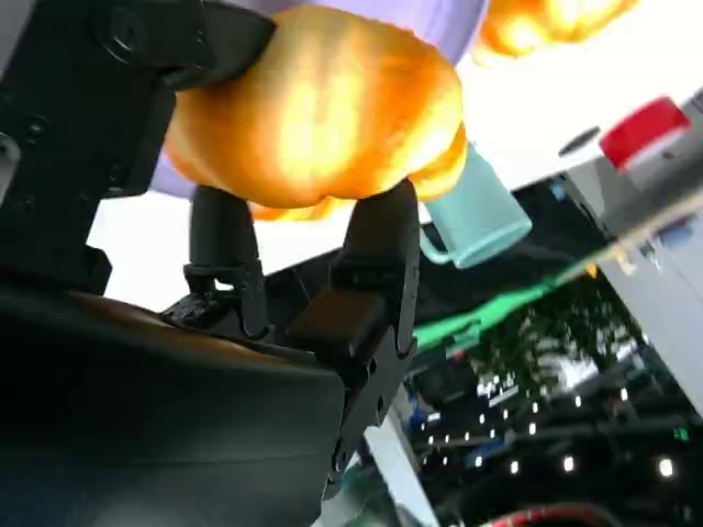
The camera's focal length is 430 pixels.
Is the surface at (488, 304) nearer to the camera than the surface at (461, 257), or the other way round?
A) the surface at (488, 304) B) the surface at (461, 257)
B)
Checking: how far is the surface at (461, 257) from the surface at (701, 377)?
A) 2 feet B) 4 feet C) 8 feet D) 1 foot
C)
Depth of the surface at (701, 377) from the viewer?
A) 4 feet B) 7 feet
B)
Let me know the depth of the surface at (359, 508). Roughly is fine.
4 feet.
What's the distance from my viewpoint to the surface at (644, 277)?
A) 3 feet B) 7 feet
B)
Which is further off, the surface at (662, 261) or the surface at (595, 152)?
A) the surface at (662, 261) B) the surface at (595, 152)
A)
